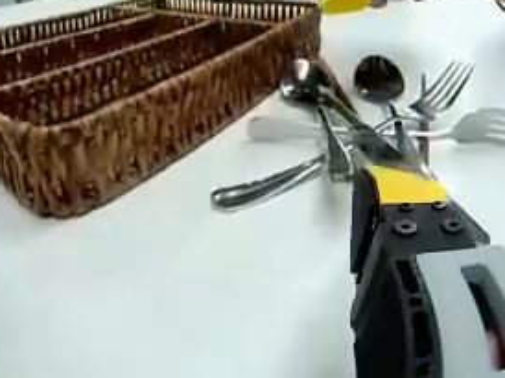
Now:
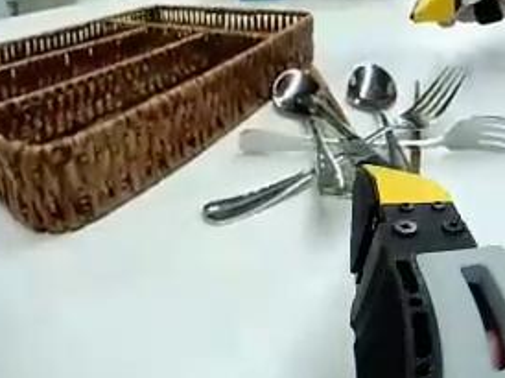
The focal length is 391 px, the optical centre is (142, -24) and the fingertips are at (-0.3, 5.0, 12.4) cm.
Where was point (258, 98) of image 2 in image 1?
[266, 86]
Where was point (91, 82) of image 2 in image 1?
[98, 66]
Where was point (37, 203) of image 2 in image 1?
[43, 187]
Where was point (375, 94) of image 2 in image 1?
[382, 86]
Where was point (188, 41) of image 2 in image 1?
[196, 28]
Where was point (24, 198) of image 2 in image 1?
[30, 181]
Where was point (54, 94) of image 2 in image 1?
[60, 78]
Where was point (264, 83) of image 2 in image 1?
[272, 71]
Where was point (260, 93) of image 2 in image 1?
[268, 80]
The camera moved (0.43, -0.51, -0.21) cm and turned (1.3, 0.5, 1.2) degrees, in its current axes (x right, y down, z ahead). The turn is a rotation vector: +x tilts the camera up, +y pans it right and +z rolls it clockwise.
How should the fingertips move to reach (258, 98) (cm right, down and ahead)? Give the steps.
Match in image 1: (266, 86)
Lens distortion: too large to triangulate
Depth by eye: about 28.4 cm
Right of the camera: about 9.0 cm
Down from the camera: about 9.5 cm
Offset = (right, down, depth) - fingertips = (9.0, 9.5, 28.4) - (-0.3, 5.0, 12.4) = (9.3, 4.5, 16.0) cm
Between the fingers? no
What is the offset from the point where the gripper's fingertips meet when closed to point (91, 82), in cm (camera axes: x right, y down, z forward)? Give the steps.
Match in image 1: (98, 66)
Lens distortion: small
Without the rotation = (98, 66) rotated by (-1.3, -0.5, -1.2) degrees = (96, 76)
Shift in y = 76 - 82 = -6 px, too small to triangulate
Depth by eye: about 28.3 cm
Right of the camera: about -3.9 cm
Down from the camera: about 7.9 cm
Offset = (right, down, depth) - fingertips = (-3.9, 7.9, 28.3) - (-0.3, 5.0, 12.4) = (-3.6, 2.9, 15.9) cm
Between the fingers? no
